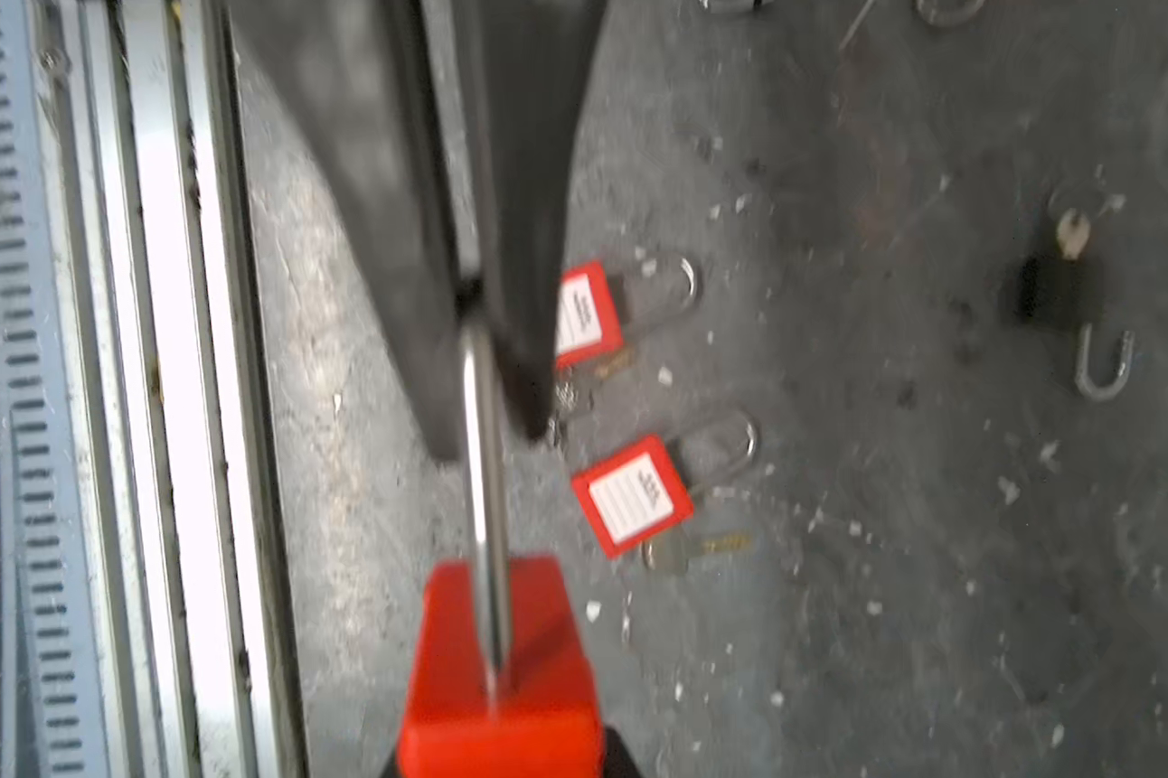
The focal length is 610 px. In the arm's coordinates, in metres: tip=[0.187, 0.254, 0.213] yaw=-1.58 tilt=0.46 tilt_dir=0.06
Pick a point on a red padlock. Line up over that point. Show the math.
Red padlock: at (497, 763)
Going straight down, the gripper lands at: (504, 752)
Gap right in the picture: about 0.000 m
Gap up in the picture: about 0.015 m
Picture right, in the arm's axes = (cos(yaw), sin(yaw)) = (cos(-1.58), sin(-1.58)) = (-0.009, -1.000)
Picture up, in the arm's axes = (-sin(yaw), cos(yaw)) = (1.000, -0.009)
Move = gap right * picture right + gap up * picture up = 0.000 * (-0.009, -1.000) + 0.015 * (1.000, -0.009) = (0.015, 0.000) m
Goal = tip + move = (0.187, 0.254) + (0.015, 0.000) = (0.202, 0.254) m
Distance to move = sqrt(0.015^2 + 0.000^2) = 0.015 m
Already lined up (within 0.02 m)? 0.015 < 0.02, so yes
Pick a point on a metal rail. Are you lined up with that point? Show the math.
Metal rail: at (170, 332)
Going straight down, the gripper lands at: (504, 752)
Gap right in the picture: about -0.174 m
Gap up in the picture: about 0.082 m
Picture right, in the arm's axes = (cos(yaw), sin(yaw)) = (cos(-1.58), sin(-1.58)) = (-0.009, -1.000)
Picture up, in the arm's axes = (-sin(yaw), cos(yaw)) = (1.000, -0.009)
Move = gap right * picture right + gap up * picture up = -0.174 * (-0.009, -1.000) + 0.082 * (1.000, -0.009) = (0.084, 0.173) m
Goal = tip + move = (0.187, 0.254) + (0.084, 0.173) = (0.271, 0.427) m
Distance to move = sqrt(0.084^2 + 0.173^2) = 0.192 m
Lined up (within 0.02 m)? 0.192 >= 0.02, so no
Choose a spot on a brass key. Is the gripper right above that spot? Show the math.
Brass key: at (690, 550)
Going straight down, the gripper lands at: (504, 752)
Gap right in the picture: about 0.083 m
Gap up in the picture: about -0.017 m (as if seen from straight overhead; perspective puts the point's pixel above the landing spot)
Picture right, in the arm's axes = (cos(yaw), sin(yaw)) = (cos(-1.58), sin(-1.58)) = (-0.009, -1.000)
Picture up, in the arm's axes = (-sin(yaw), cos(yaw)) = (1.000, -0.009)
Move = gap right * picture right + gap up * picture up = 0.083 * (-0.009, -1.000) + (-0.017) * (1.000, -0.009) = (-0.018, -0.083) m
Goal = tip + move = (0.187, 0.254) + (-0.018, -0.083) = (0.169, 0.171) m
Distance to move = sqrt((-0.018)^2 + (-0.083)^2) = 0.085 m
Lined up (within 0.02 m)? 0.085 >= 0.02, so no
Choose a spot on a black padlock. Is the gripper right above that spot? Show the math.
Black padlock: at (1058, 288)
Going straight down, the gripper lands at: (504, 752)
Gap right in the picture: about 0.242 m
Gap up in the picture: about 0.098 m
Picture right, in the arm's axes = (cos(yaw), sin(yaw)) = (cos(-1.58), sin(-1.58)) = (-0.009, -1.000)
Picture up, in the arm's axes = (-sin(yaw), cos(yaw)) = (1.000, -0.009)
Move = gap right * picture right + gap up * picture up = 0.242 * (-0.009, -1.000) + 0.098 * (1.000, -0.009) = (0.096, -0.243) m
Goal = tip + move = (0.187, 0.254) + (0.096, -0.243) = (0.283, 0.011) m
Distance to move = sqrt(0.096^2 + (-0.243)^2) = 0.261 m
Lined up (within 0.02 m)? 0.261 >= 0.02, so no
